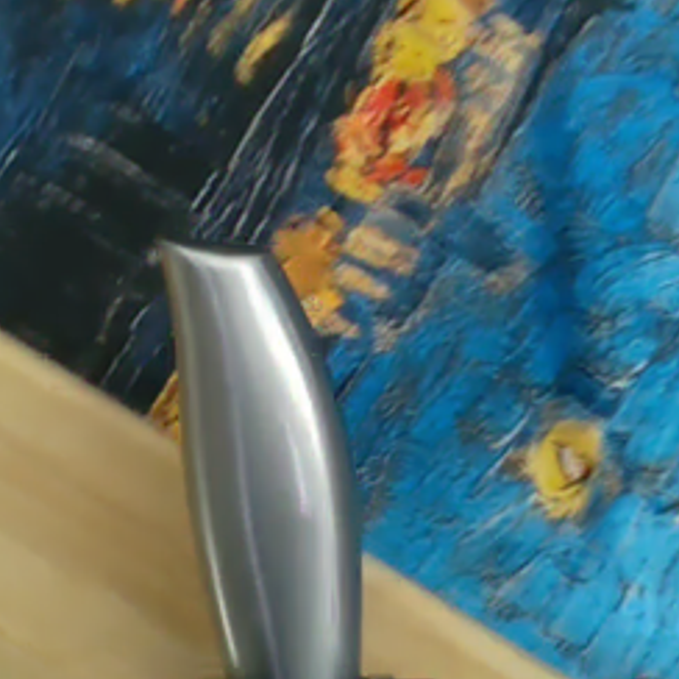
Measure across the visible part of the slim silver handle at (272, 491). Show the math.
Real size ≈ 2.2 cm
Endpoints: (189, 501), (352, 482)
Size in pixels = √((352 − 189)² + (501 − 482)²) = 164 px
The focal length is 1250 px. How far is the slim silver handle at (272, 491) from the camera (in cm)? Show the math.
Distance from the camera = focal length × real size / size in pixels = 1250 × 2.2 / 164 = 16.8 cm
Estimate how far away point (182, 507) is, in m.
0.29
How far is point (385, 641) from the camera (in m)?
0.30
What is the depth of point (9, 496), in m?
0.29
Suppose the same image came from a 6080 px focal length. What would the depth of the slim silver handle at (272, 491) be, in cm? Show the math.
Distance from the camera = focal length × real size / size in pixels = 6080 × 2.2 / 164 = 81.6 cm
